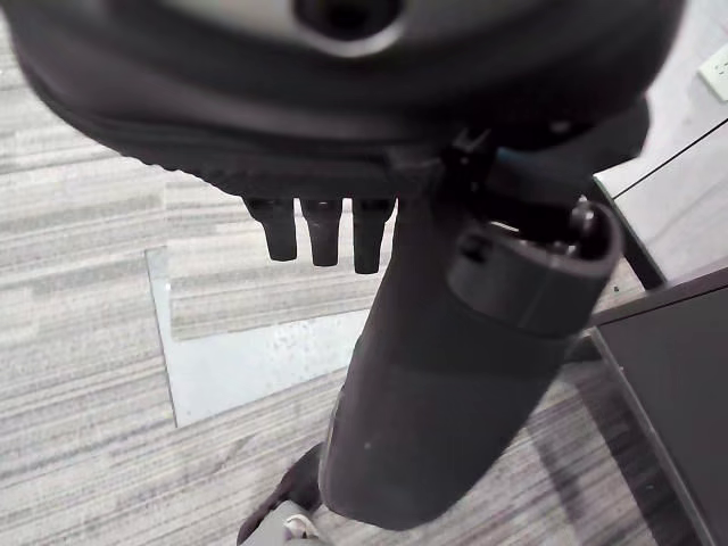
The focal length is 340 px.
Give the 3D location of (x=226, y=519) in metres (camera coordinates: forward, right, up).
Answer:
(0.513, -0.206, -0.352)

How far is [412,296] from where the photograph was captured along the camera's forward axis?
64 mm

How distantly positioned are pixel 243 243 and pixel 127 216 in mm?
221

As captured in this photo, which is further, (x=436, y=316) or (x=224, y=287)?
(x=224, y=287)

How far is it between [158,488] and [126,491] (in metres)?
0.04

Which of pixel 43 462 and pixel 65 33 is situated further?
pixel 43 462

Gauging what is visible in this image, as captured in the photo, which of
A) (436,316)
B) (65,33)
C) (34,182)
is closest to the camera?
(65,33)

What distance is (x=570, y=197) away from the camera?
5.6 centimetres

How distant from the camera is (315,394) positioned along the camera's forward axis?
0.61 metres

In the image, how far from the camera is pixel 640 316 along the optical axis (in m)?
0.41

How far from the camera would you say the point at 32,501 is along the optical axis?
0.47 meters

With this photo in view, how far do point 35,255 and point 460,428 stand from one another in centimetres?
80.4

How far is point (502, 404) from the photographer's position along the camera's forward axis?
64 millimetres

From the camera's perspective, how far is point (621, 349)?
1.455 ft

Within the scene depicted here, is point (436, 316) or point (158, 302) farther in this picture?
point (158, 302)

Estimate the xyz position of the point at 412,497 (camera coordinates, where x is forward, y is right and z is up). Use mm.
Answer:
(84, 12, -53)

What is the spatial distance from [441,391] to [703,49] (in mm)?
986

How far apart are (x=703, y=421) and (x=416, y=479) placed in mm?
478

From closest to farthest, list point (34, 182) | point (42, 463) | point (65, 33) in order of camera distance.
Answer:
point (65, 33), point (42, 463), point (34, 182)

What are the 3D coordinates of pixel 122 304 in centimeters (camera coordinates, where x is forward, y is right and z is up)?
(59.8, -42.3, -3.4)

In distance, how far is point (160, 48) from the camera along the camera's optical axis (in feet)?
0.13

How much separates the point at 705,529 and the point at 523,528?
286 mm

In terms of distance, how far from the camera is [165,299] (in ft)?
2.02
